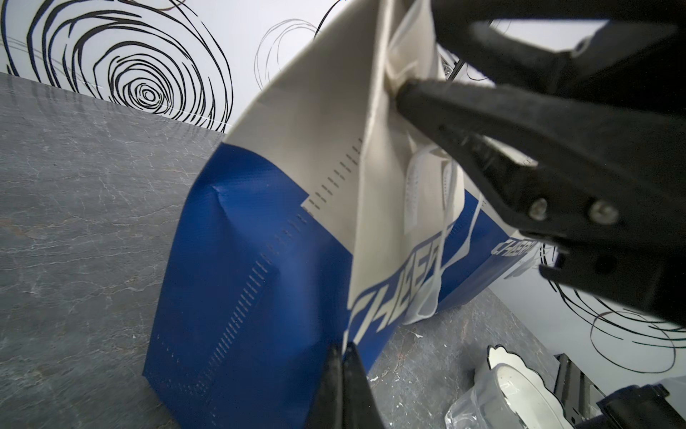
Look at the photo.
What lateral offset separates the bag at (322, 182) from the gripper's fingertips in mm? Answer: 7 millimetres left or so.
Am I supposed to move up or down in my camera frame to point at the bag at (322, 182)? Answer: Up, in the image.
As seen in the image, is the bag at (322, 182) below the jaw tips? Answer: No.
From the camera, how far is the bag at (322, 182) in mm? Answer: Estimated at 93 millimetres.
